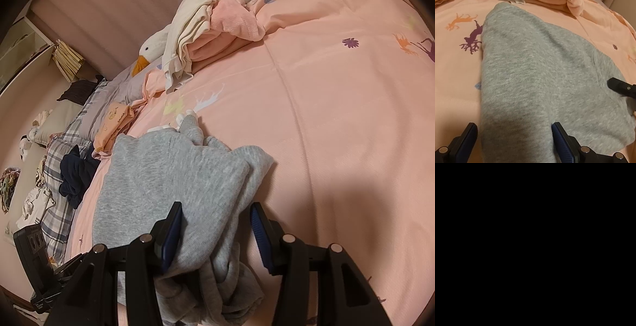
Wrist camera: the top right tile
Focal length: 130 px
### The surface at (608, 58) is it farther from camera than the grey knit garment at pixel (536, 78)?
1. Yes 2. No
1. Yes

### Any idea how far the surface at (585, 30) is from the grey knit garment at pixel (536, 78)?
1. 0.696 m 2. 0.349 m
2. 0.349 m

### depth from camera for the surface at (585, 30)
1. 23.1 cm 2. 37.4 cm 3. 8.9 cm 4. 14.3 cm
2. 37.4 cm

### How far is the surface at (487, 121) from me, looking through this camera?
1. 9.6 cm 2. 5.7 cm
1. 9.6 cm

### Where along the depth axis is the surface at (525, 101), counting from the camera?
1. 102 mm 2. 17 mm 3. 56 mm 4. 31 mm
1. 102 mm

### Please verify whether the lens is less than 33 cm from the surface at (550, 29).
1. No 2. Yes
2. Yes

